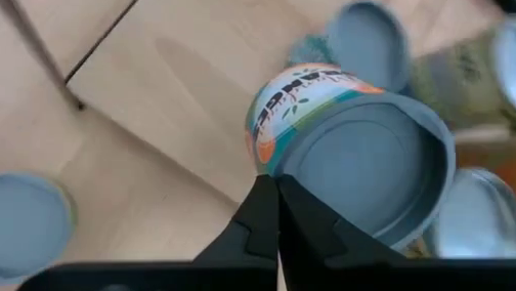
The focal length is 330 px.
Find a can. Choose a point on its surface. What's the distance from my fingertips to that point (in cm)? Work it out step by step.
Where the fingertips would meet: at (274, 197), depth ≈ 10.9 cm
Can: at (491, 80), depth ≈ 19.8 cm
Ahead = object depth − fingertip depth = 19.8 − 10.9 = 8.9 cm
Right of the fingertips ≈ 13.9 cm
Down from the fingertips ≈ -5.4 cm
Distance = √(ahead² + right² + down²) = √(8.9² + 13.9² + (-5.4)²) = 17.4 cm
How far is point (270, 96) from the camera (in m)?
0.14
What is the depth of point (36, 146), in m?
0.23
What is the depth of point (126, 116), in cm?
21.1
